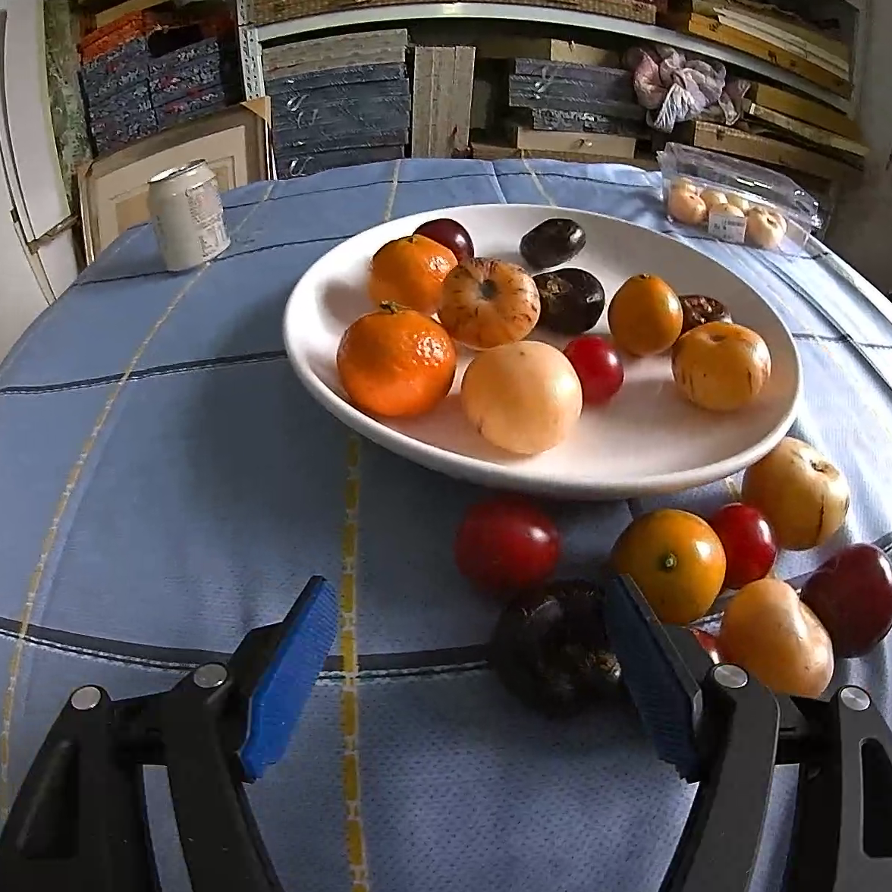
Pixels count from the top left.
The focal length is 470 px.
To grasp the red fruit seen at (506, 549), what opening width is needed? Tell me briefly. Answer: Best guess: 3.1cm.
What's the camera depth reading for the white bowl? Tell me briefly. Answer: It's about 18.3cm away.
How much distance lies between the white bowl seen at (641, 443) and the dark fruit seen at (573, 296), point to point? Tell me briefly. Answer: It's about 8.8cm.
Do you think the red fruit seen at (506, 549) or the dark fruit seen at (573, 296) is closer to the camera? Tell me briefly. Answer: It's the red fruit.
